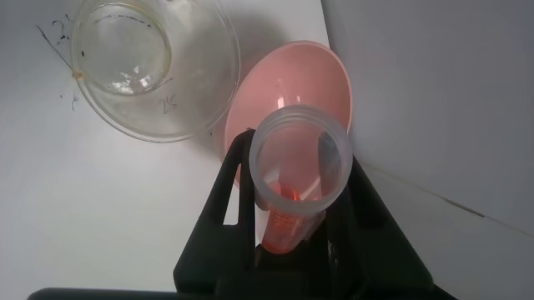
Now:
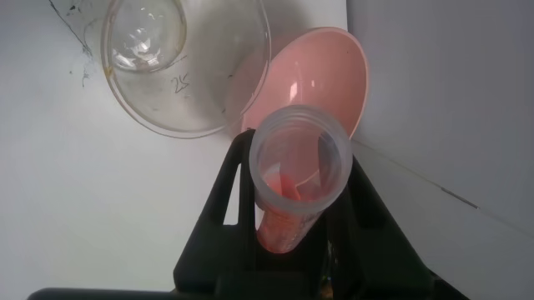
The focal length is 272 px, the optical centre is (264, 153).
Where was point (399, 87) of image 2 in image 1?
[385, 98]
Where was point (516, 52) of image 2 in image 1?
[487, 51]
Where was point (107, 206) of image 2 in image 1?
[98, 228]
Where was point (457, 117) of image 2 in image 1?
[445, 122]
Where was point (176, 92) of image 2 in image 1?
[164, 112]
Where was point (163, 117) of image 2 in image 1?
[153, 138]
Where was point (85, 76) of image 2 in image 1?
[74, 99]
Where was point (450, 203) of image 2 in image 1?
[457, 214]
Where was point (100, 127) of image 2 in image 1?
[90, 148]
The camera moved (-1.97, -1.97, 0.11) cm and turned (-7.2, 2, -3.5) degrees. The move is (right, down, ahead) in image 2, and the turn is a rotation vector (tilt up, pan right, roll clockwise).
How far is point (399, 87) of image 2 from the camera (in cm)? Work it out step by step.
Same point in image 1: (385, 98)
Lens distortion: small
Without the rotation = (385, 98) rotated by (7.2, -2, 3.5) degrees = (382, 70)
Parallax in x = 382 - 399 = -17 px
Pixels from centre = 382 - 264 = 118 px
Depth = (focal length * move right - pixels from centre * move ahead) / parallax = (272 * (-1.97) - 118 * 0.11) / (-17) = (-535.84 - 12.98) / (-17) = -548.82 / (-17) = 32.3 cm
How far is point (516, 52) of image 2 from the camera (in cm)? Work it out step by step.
Same point in image 1: (487, 51)
Lens distortion: small
Without the rotation = (487, 51) rotated by (7.2, -2, 3.5) degrees = (490, 28)
Parallax in x = 490 - 516 = -26 px
Pixels from centre = 490 - 264 = 226 px
Depth = (focal length * move right - pixels from centre * move ahead) / parallax = (272 * (-1.97) - 226 * 0.11) / (-26) = (-535.84 - 24.86) / (-26) = -560.7 / (-26) = 21.6 cm
